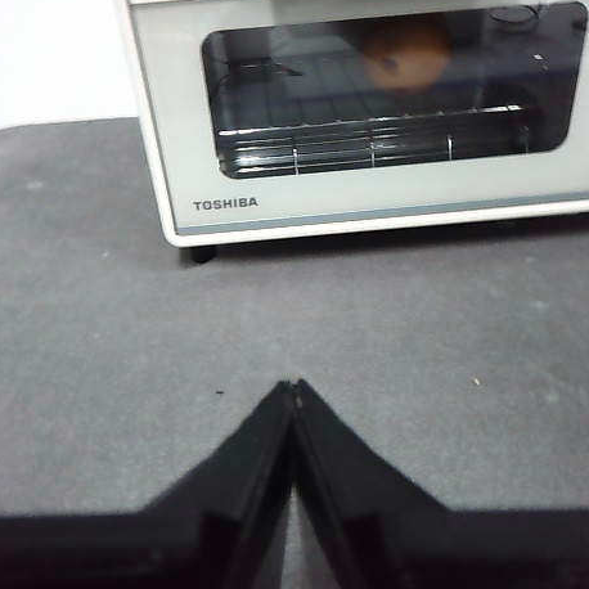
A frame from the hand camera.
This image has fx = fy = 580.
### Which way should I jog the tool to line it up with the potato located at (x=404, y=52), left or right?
Right

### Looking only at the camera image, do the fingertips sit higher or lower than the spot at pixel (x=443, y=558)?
Higher

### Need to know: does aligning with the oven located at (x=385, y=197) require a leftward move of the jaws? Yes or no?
No

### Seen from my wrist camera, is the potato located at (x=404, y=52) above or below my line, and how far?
7.7 cm up

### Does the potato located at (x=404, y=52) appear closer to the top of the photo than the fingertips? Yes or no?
Yes

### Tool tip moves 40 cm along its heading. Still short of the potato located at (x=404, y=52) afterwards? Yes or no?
No

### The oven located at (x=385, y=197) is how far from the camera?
Roughly 38.5 cm

